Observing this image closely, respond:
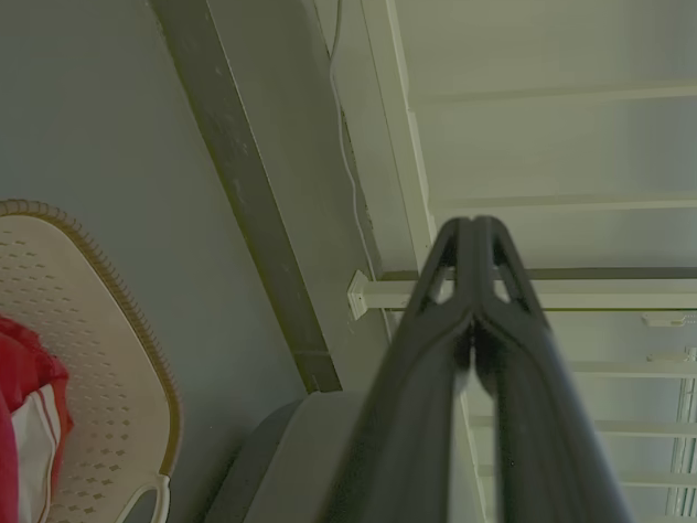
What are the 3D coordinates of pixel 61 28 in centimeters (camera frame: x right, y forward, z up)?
(-27.9, 55.3, 22.9)

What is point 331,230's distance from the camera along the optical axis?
0.973 meters

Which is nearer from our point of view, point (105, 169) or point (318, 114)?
point (105, 169)

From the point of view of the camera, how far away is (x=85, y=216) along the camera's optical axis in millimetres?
593

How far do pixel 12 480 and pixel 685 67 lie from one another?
103.6cm

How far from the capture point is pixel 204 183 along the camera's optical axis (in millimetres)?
767

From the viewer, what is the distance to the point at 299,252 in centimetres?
86.1

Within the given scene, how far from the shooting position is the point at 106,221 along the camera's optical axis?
61.9cm

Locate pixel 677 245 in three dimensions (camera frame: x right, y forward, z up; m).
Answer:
(0.655, 0.983, 0.027)

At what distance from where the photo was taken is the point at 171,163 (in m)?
0.707

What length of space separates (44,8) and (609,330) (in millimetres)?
1027

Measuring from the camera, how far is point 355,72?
985 mm

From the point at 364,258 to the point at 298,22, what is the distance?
0.480 metres

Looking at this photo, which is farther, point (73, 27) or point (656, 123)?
point (656, 123)

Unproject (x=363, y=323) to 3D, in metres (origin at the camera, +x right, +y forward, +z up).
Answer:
(0.032, 1.118, -0.123)

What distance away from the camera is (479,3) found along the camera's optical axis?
87.8cm

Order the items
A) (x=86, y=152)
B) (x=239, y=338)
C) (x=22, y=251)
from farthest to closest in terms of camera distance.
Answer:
(x=239, y=338), (x=86, y=152), (x=22, y=251)

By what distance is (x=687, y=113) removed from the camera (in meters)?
0.871

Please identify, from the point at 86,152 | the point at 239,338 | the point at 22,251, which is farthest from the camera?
the point at 239,338

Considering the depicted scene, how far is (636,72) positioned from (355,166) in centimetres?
56.7

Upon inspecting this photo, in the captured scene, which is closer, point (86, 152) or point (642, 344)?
point (86, 152)

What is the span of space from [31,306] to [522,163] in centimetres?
85.1

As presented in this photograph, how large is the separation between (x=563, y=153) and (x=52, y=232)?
0.876 m
